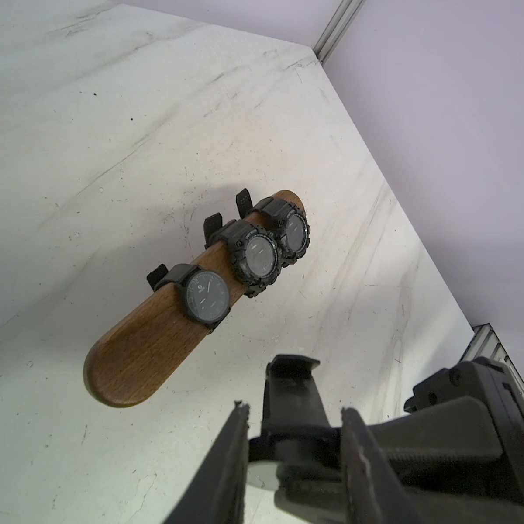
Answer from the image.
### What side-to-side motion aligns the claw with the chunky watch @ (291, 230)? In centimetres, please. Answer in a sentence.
My estimate is 0.6 cm left.

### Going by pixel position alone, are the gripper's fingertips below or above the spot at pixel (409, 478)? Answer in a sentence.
The gripper's fingertips appear above the spot at pixel (409, 478) in the shot.

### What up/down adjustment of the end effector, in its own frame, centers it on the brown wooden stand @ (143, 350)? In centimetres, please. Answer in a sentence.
It's 5.7 cm down.

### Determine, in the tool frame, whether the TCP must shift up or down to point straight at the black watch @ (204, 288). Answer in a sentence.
Go down.

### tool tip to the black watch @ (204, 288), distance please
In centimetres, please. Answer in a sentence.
It's 16.2 cm.

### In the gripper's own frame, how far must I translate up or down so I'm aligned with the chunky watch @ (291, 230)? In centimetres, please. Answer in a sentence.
Move 2.5 cm down.

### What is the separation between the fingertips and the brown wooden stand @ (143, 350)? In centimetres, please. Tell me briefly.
My estimate: 15.2 cm.

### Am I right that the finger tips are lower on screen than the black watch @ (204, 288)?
Yes.

